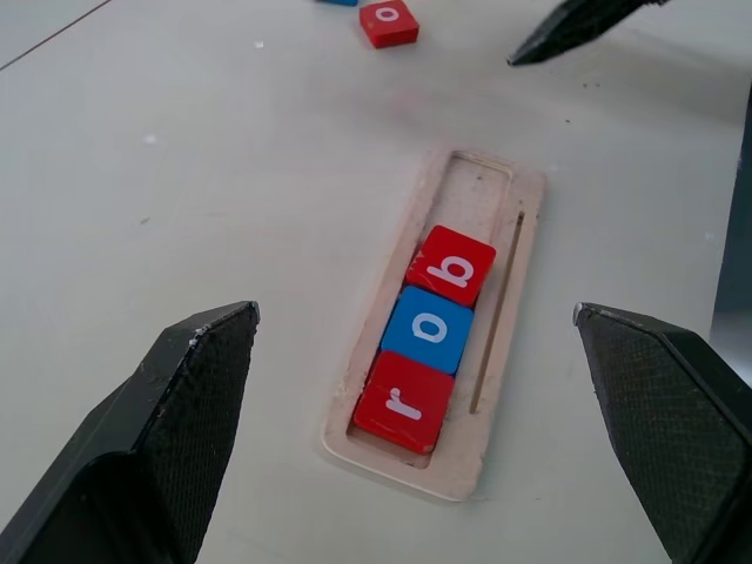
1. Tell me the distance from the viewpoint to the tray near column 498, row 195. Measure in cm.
23.3
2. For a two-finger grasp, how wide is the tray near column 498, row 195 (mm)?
59
